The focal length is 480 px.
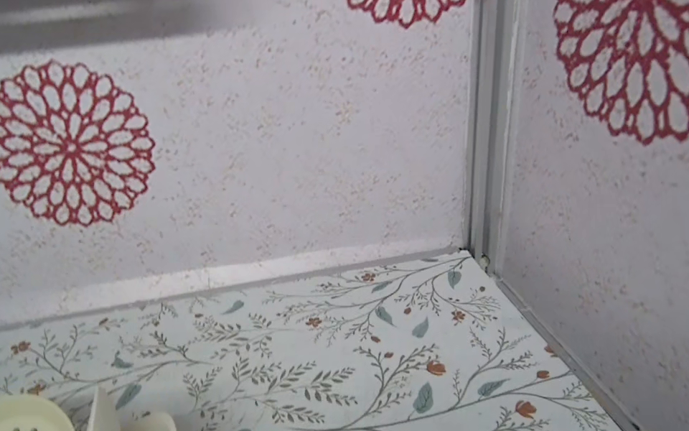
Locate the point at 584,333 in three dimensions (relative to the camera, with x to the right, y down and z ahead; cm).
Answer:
(22.0, 10.1, 46.4)

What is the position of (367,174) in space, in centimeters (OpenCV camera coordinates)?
(2.7, -4.8, 60.3)

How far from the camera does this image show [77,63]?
1.560 feet

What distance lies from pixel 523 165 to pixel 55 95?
1.640 ft

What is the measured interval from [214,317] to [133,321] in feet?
0.295

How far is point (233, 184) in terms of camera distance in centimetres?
56.9

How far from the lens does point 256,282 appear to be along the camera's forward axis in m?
0.599

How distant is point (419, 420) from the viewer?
0.388 metres

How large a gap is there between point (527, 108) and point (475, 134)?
72 millimetres

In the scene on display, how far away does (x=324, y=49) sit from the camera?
53.2 cm

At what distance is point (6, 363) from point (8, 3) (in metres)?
0.330

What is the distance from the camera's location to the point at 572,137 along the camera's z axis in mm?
450

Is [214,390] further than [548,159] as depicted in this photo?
No

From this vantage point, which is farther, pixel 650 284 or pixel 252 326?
pixel 252 326

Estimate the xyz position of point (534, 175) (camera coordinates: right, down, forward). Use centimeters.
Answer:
(19.4, -3.9, 51.3)

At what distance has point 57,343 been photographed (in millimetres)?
488

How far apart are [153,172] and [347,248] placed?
0.256 m

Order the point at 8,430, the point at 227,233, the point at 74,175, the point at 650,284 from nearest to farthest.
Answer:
the point at 8,430, the point at 650,284, the point at 74,175, the point at 227,233

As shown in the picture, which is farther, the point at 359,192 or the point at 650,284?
the point at 359,192

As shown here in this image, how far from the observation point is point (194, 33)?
493 millimetres

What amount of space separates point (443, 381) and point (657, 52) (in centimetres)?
28.2

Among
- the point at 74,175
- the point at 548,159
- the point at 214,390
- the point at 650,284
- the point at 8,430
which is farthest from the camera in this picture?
the point at 74,175

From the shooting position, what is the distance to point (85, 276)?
56.4 centimetres
